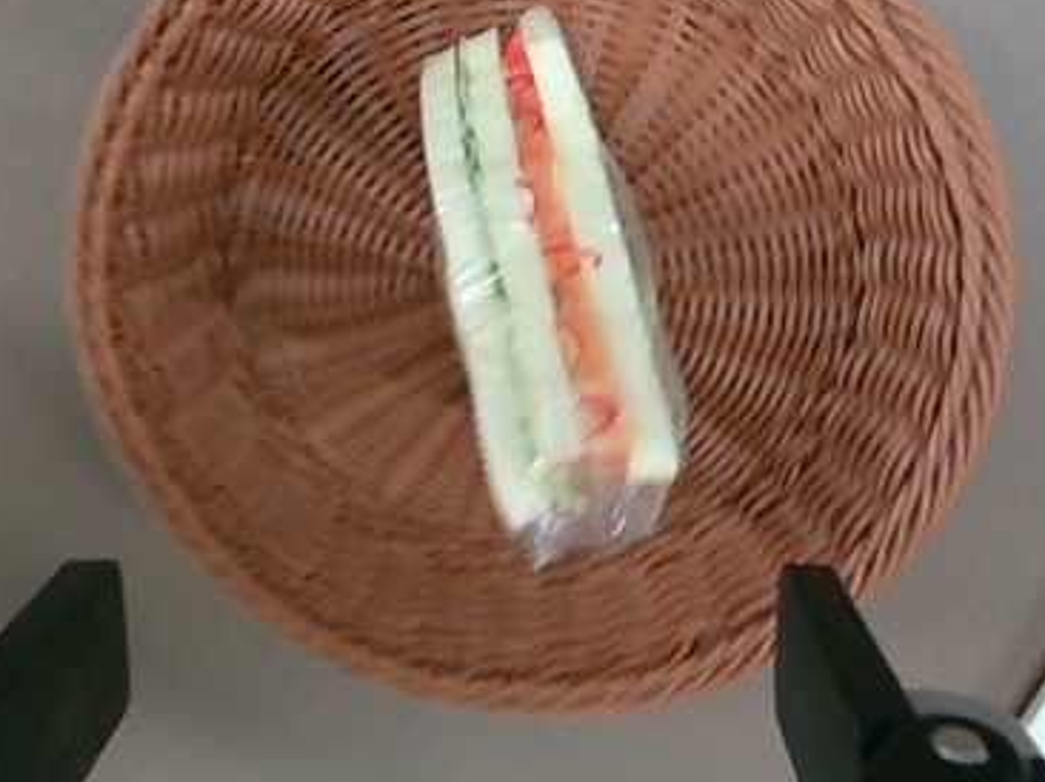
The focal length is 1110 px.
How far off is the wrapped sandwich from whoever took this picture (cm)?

The camera is 28 centimetres from the wrapped sandwich.

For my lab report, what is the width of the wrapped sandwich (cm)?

Just about 5 centimetres.

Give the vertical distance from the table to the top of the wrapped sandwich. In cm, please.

It reaches 13 centimetres.

